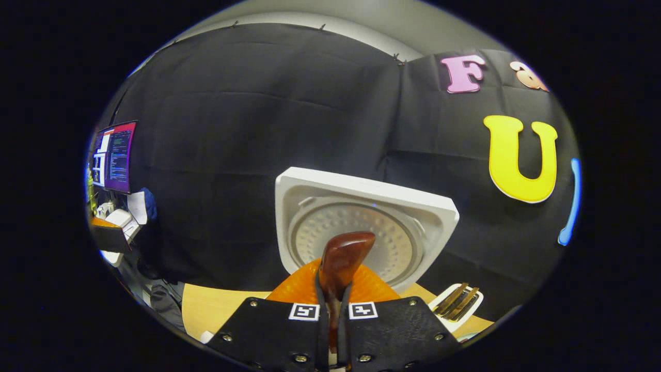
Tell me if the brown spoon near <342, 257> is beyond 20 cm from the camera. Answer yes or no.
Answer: no
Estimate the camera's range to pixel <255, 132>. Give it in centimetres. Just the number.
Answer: 72.9
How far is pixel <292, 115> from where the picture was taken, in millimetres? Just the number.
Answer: 785
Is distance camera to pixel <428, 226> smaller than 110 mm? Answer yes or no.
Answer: no
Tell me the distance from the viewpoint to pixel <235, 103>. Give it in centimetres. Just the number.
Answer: 62.1
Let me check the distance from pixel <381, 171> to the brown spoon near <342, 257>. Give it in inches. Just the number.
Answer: 26.8
